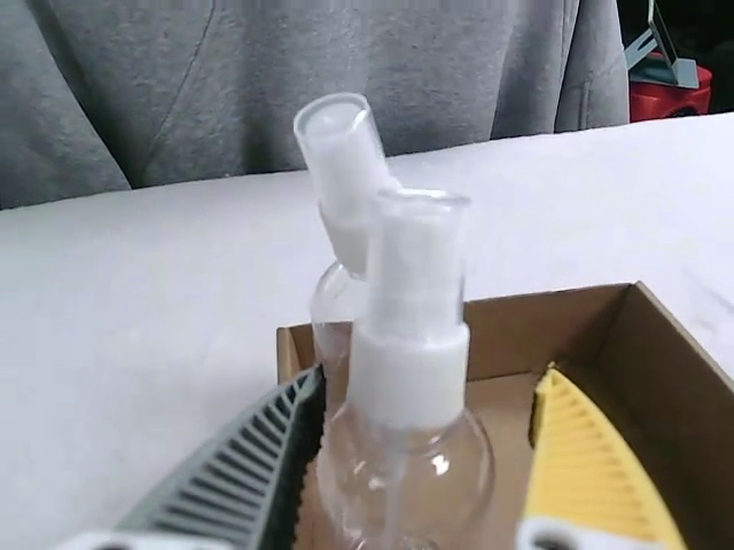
1. Depth to the spot at pixel 43,411, please. I need it in inches.
9in
2. Which of the spot at pixel 231,196 and the spot at pixel 546,233 is at the greater distance from the camera?
the spot at pixel 231,196
3. Please tell me the depth of the spot at pixel 20,177 as seen from the camera. I need it in inches.
16in
4. How far do you reckon the spot at pixel 92,148 is from the spot at pixel 692,441 in inches?
17in
5. Which of the spot at pixel 29,432 or the spot at pixel 92,148 is the shorter distance from the camera?
the spot at pixel 29,432
6. Give the depth of the spot at pixel 692,441 relative to the camera. I need it in inches.
8in
7. Any idea how far the spot at pixel 231,196 is from the spot at pixel 546,233 in inches?
8in
